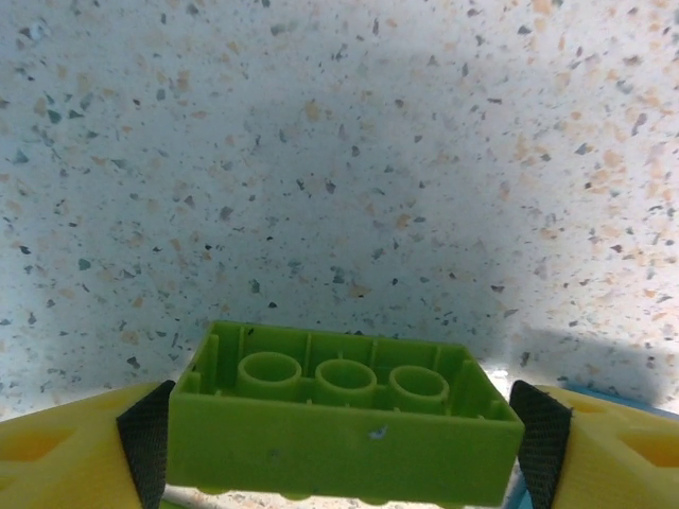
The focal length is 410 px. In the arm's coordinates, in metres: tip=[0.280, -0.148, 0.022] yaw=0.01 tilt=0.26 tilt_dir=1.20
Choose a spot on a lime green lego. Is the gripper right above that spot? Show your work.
Lime green lego: pixel (345, 408)
Going straight down, the gripper lands at: (345, 405)
Offset right in the image ≈ -0.001 m
Offset up in the image ≈ 0.010 m
Image right, in the arm's axes = (cos(yaw), sin(yaw)) = (cos(0.01), sin(0.01)) = (1.000, 0.010)
Image up, in the arm's axes = (-sin(yaw), cos(yaw)) = (-0.010, 1.000)
Move = offset right × image right + offset up × image up = -0.001 × (1.000, 0.010) + 0.010 × (-0.010, 1.000) = (-0.001, 0.010) m
New position = tip + move = (0.280, -0.148) + (-0.001, 0.010) = (0.279, -0.138) m
Length of the move = √((-0.001)² + 0.010²) = 0.010 m
Lined up (within 0.02 m)? 0.010 < 0.02, so yes
